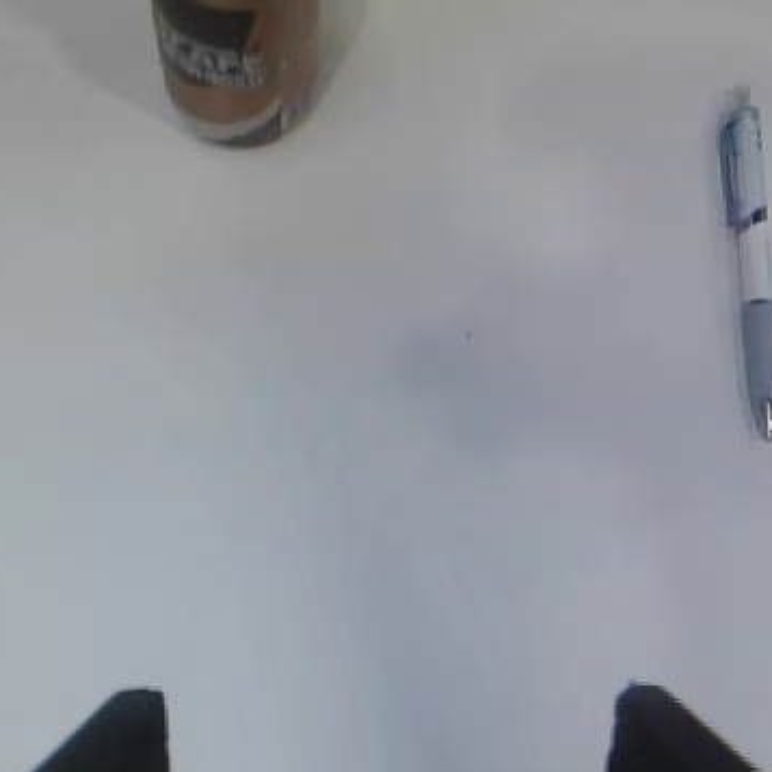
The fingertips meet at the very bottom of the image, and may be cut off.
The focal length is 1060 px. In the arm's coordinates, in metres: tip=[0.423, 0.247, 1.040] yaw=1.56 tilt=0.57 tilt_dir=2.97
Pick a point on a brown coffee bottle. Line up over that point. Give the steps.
Brown coffee bottle: at (236, 55)
Going straight down, the gripper lands at: (305, 712)
Error right in the image ≈ -0.028 m
Error up in the image ≈ 0.214 m
Image right, in the arm's axes = (cos(yaw), sin(yaw)) = (cos(1.56), sin(1.56)) = (0.011, 1.000)
Image up, in the arm's axes = (-sin(yaw), cos(yaw)) = (-1.000, 0.011)
Move = error right × image right + error up × image up = -0.028 × (0.011, 1.000) + 0.214 × (-1.000, 0.011) = (-0.214, -0.026) m
Target = tip + move = (0.423, 0.247) + (-0.214, -0.026) = (0.209, 0.221) m
Length of the move = √((-0.214)² + (-0.026)²) = 0.216 m
Already lined up (within 0.02 m)? 0.216 ≥ 0.02, so no
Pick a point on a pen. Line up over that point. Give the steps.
Pen: at (742, 139)
Going straight down, the gripper lands at: (305, 712)
Error right in the image ≈ 0.171 m
Error up in the image ≈ 0.226 m
Image right, in the arm's axes = (cos(yaw), sin(yaw)) = (cos(1.56), sin(1.56)) = (0.011, 1.000)
Image up, in the arm's axes = (-sin(yaw), cos(yaw)) = (-1.000, 0.011)
Move = error right × image right + error up × image up = 0.171 × (0.011, 1.000) + 0.226 × (-1.000, 0.011) = (-0.224, 0.173) m
Target = tip + move = (0.423, 0.247) + (-0.224, 0.173) = (0.199, 0.420) m
Length of the move = √((-0.224)² + 0.173²) = 0.283 m
Already lined up (within 0.02 m)? 0.283 ≥ 0.02, so no
